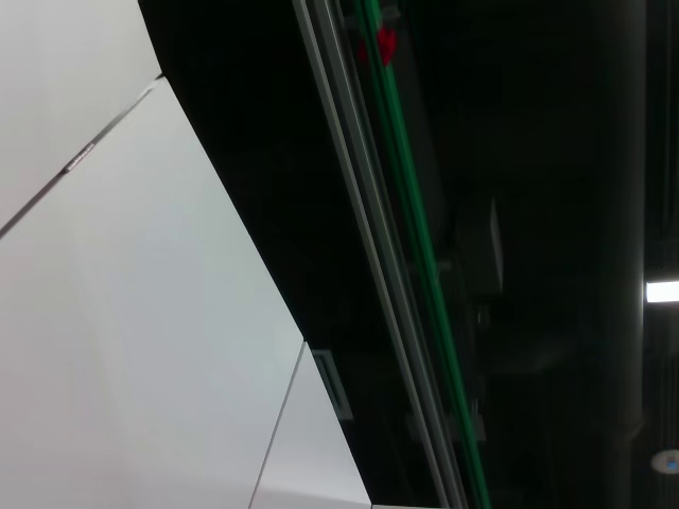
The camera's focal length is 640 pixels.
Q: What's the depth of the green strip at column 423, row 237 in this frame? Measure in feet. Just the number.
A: 7
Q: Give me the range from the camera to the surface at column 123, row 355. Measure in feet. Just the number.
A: 2
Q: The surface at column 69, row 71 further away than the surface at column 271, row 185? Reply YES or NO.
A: NO.
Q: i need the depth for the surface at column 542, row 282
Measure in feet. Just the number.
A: 8
